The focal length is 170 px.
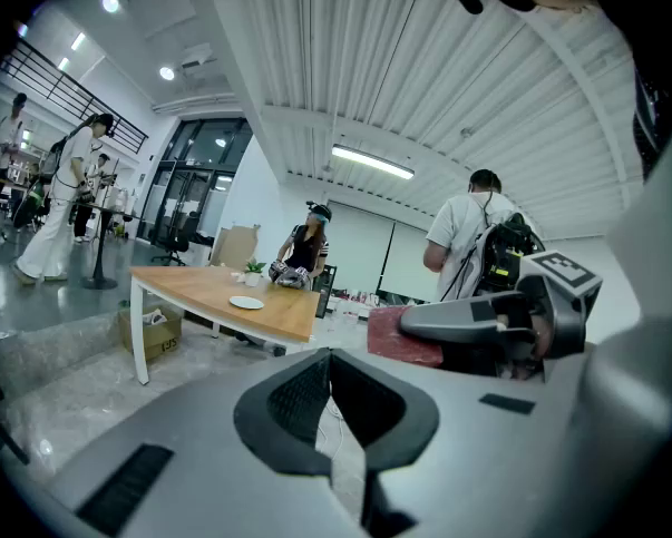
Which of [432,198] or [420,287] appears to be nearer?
[432,198]

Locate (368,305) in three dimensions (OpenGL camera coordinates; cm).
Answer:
(73.8, -84.1, -377.5)

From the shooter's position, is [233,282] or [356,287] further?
[356,287]

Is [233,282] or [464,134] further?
[464,134]

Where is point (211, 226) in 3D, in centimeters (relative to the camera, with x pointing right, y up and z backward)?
(-320.2, 108.2, -364.9)

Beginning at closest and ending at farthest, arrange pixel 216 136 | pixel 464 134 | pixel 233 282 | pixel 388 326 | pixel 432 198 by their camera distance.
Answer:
pixel 388 326 < pixel 233 282 < pixel 464 134 < pixel 432 198 < pixel 216 136

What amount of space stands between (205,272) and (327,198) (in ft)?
10.61

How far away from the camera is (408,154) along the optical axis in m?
1.97

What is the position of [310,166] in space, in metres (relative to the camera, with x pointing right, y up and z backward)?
(-0.516, 2.109, -3.108)

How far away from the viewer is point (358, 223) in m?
3.94

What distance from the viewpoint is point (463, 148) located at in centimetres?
162.6

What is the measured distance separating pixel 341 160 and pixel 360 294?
9.466 ft

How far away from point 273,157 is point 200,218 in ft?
9.05

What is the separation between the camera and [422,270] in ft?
13.59

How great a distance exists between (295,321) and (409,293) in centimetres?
402.4

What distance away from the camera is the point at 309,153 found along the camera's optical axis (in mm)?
2652

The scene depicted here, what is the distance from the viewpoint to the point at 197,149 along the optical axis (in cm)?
355.0

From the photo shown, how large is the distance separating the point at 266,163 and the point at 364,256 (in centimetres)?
334.5

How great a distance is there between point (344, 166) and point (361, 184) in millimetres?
666

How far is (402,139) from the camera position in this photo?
1.83 metres

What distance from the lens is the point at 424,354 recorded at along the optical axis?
12.0cm

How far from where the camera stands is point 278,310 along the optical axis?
30.04 inches

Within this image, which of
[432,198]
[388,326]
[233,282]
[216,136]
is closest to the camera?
[388,326]
